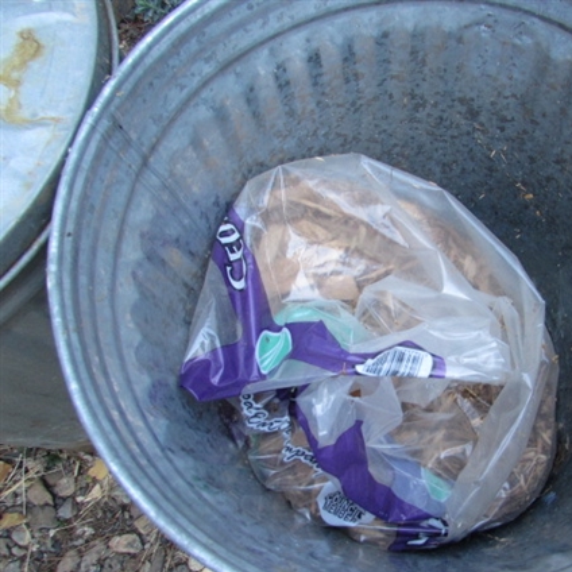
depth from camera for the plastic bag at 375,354 The plastic bag at 375,354 lies at roughly 961 millimeters from the camera.
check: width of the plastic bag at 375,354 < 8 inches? no
